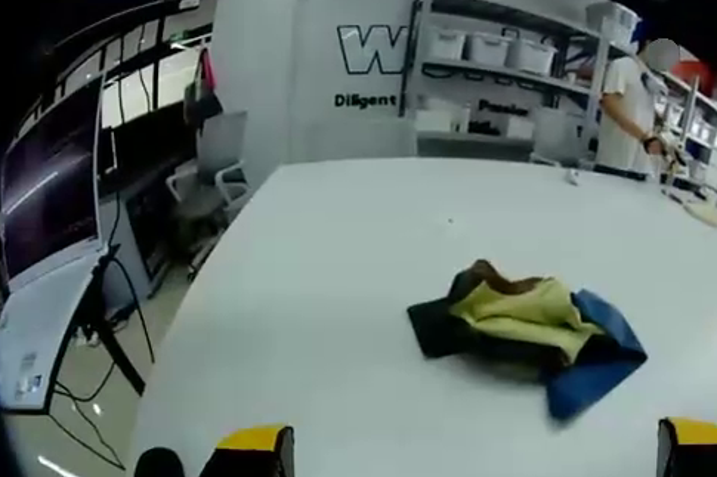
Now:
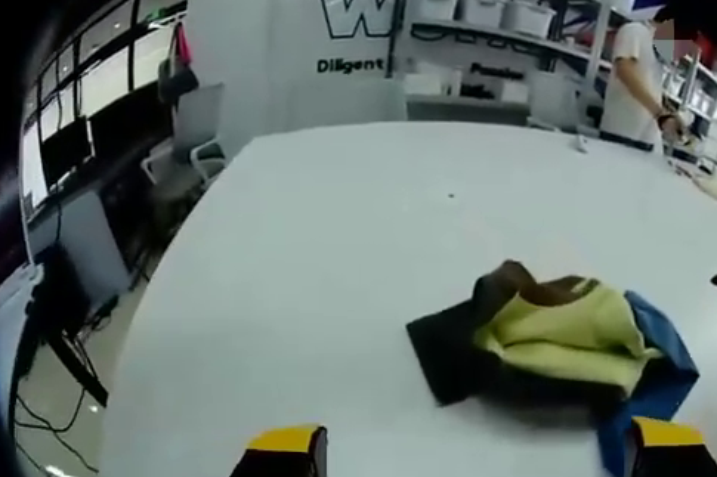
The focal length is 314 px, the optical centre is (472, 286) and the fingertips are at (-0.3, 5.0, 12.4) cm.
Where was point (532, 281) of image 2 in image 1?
[497, 274]
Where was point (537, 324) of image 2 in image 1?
[500, 305]
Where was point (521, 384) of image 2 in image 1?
[487, 345]
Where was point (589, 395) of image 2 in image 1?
[539, 357]
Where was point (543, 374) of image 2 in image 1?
[502, 337]
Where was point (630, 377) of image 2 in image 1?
[572, 345]
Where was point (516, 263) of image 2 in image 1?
[484, 261]
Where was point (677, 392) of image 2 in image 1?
[623, 366]
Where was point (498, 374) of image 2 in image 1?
[469, 335]
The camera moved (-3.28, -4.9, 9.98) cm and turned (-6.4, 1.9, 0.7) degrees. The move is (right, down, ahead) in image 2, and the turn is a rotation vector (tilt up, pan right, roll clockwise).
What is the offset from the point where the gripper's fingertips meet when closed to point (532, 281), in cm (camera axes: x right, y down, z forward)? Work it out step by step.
Same point in image 1: (497, 274)
Lens distortion: small
With the camera's turn undone = (497, 274) rotated by (6.4, -1.9, -0.7) degrees = (486, 238)
Shift in x = 486 - 532 = -46 px
Pixels from centre = 486 - 472 = 14 px
Depth = (focal length * move right - pixels from centre * move ahead) / shift = (314 * (-3.28) - 14 * 9.98) / (-46) = (-1029.92 - 139.72) / (-46) = -1169.64 / (-46) = 25.4 cm
Right of the camera = (x - centre x) * depth / focal length = (532 - 472) * 25.4 / 314 = 4.9 cm
Down from the camera = (y - centre y) * depth / focal length = (281 - 286) * 25.4 / 314 = -0.4 cm
From the fingertips = (right, down, depth) - fingertips = (4.9, -0.4, 25.4) - (-0.3, 5.0, 12.4) = (5.2, -5.4, 13.0) cm
Would the fingertips close on that exact spot? no
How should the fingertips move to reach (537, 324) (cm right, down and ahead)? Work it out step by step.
Same point in image 1: (500, 305)
Lens distortion: small
With the camera's turn undone = (500, 305) rotated by (6.4, -1.9, -0.7) degrees = (490, 270)
Shift in y = 270 - 324 = -54 px
Pixels from centre = 270 - 286 = -16 px
Depth = (focal length * move down - pixels from centre * move ahead) / shift = (314 * (-4.9) - (-16) * 9.98) / (-54) = (-1538.6 - (-159.68)) / (-54) = -1378.92 / (-54) = 25.5 cm
Right of the camera = (x - centre x) * depth / focal length = (537 - 472) * 25.5 / 314 = 5.3 cm
Down from the camera = (y - centre y) * depth / focal length = (324 - 286) * 25.5 / 314 = 3.1 cm
From the fingertips = (right, down, depth) - fingertips = (5.3, 3.1, 25.5) - (-0.3, 5.0, 12.4) = (5.6, -1.9, 13.1) cm
Would the fingertips close on that exact spot? no
